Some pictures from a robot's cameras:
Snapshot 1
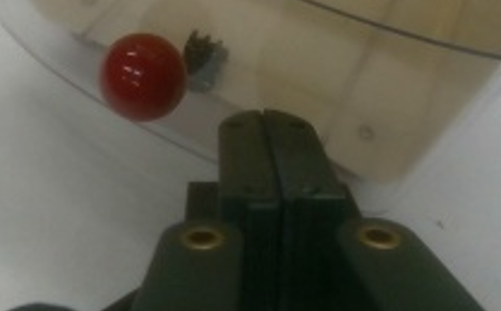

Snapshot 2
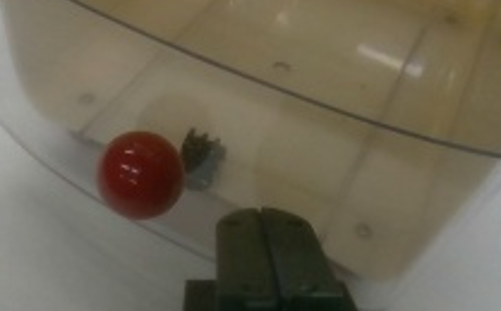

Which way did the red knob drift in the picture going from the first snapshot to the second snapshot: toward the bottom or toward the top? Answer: toward the bottom
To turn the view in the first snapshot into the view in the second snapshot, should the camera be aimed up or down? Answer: up
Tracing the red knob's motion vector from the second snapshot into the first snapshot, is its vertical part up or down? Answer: up
